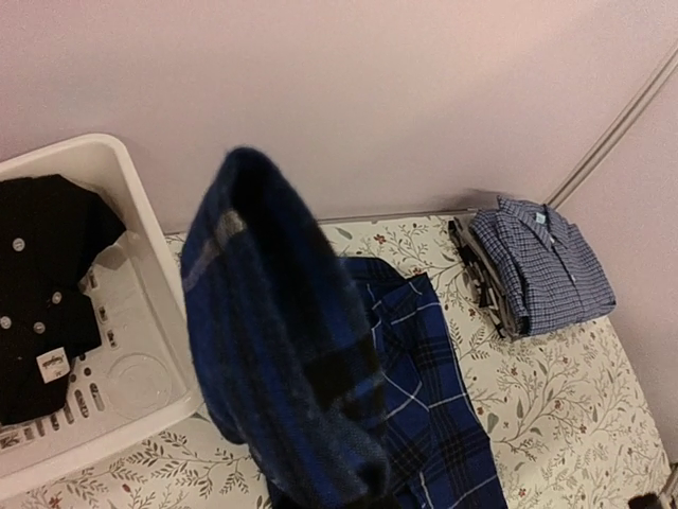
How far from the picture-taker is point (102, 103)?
0.884ft

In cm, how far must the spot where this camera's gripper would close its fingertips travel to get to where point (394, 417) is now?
29.3

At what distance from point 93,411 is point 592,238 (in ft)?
3.189

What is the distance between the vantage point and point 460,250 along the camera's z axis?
0.581 meters

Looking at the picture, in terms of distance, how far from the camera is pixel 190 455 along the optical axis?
302mm

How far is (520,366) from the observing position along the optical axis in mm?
487

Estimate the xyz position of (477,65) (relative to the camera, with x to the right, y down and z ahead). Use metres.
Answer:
(0.174, -0.227, 0.382)

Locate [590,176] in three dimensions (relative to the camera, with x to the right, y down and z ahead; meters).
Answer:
(0.603, -0.173, 0.697)

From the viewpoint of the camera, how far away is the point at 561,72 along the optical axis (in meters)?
0.426

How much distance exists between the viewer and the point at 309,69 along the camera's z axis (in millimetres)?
327

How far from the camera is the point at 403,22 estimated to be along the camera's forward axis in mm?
309

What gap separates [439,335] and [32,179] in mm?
486

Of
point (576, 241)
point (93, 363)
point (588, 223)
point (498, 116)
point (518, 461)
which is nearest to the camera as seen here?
point (93, 363)

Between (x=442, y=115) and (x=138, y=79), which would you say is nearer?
(x=138, y=79)

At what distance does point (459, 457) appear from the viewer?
0.351m

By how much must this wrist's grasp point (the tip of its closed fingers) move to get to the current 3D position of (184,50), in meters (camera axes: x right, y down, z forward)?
(-0.132, -0.226, 0.170)

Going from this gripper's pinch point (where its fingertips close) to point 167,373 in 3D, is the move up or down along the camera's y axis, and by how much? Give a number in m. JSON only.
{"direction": "down", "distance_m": 0.073}

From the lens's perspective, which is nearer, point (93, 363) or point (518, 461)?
point (93, 363)

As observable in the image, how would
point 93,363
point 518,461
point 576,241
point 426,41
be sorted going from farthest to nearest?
point 576,241, point 518,461, point 426,41, point 93,363

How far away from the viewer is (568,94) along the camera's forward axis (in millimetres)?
475

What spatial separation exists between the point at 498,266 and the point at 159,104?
0.476 m

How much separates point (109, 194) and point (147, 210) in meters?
0.106

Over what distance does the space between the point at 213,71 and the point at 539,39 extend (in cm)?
40.0

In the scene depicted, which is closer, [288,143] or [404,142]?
[288,143]

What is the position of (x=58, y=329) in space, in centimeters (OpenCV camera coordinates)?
(-26.5, 7.6, 27.1)

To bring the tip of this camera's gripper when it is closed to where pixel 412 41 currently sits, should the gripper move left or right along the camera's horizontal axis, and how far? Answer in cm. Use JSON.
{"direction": "right", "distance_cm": 8.1}

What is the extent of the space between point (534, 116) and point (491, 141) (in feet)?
0.296
